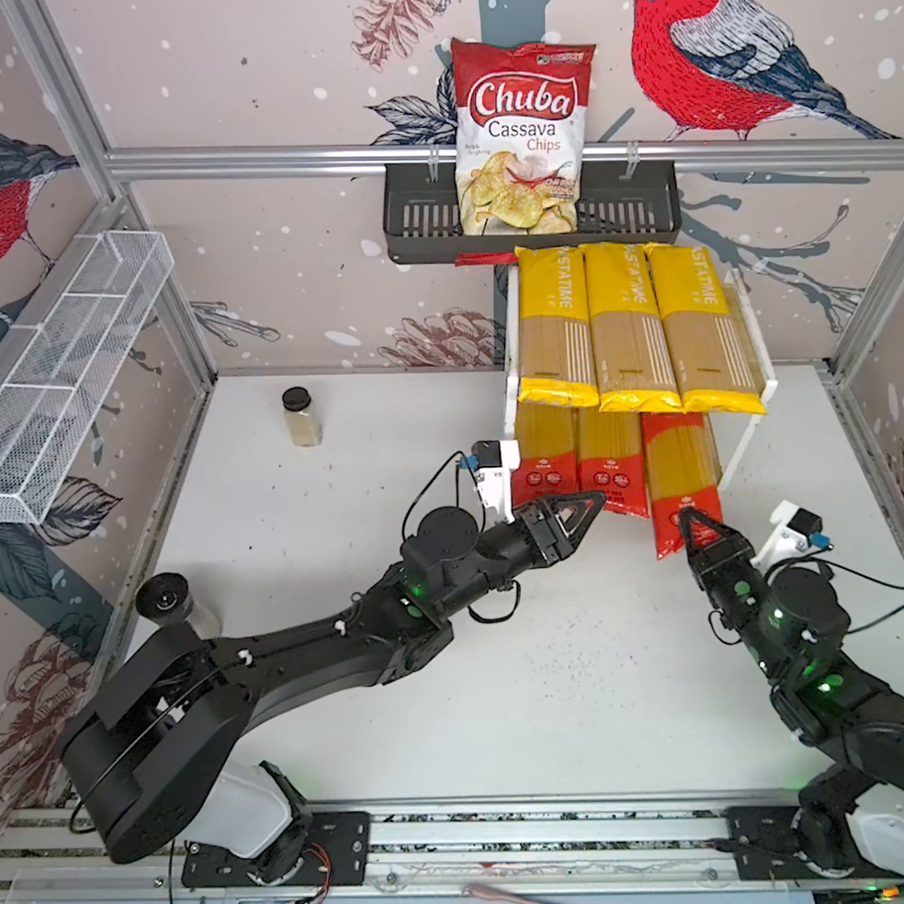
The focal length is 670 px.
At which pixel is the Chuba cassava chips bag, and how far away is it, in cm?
(509, 187), 89.0 cm
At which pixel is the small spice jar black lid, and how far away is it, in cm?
(305, 426), 108.9 cm
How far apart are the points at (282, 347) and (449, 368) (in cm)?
31.3
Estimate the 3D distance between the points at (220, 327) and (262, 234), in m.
0.228
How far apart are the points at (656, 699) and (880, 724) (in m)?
0.323
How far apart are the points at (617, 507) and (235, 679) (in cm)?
50.4
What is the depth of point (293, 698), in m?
0.508
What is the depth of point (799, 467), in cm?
109.6
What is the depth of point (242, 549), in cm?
99.8
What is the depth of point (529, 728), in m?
0.835
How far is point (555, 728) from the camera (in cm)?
84.0
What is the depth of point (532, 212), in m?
0.882
